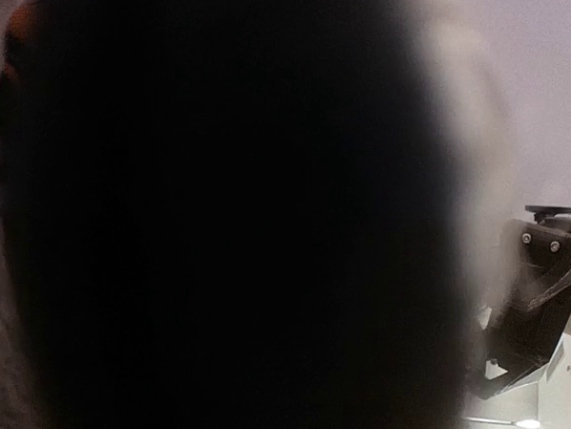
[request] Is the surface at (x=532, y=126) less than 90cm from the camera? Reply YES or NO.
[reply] YES
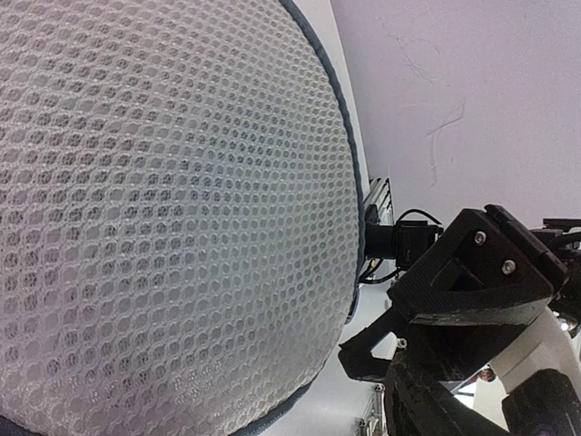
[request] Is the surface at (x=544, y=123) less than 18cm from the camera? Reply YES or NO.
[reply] NO
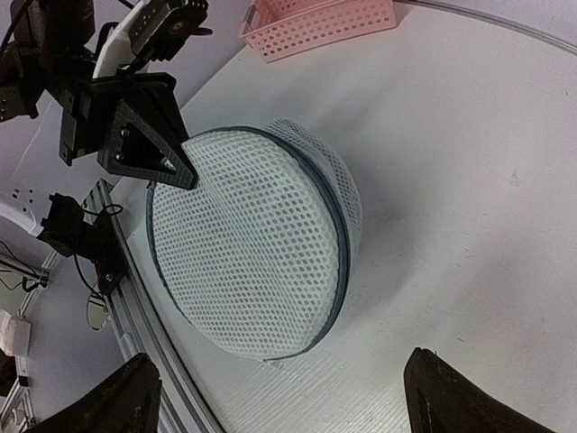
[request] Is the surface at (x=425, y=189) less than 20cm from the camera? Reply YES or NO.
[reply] NO
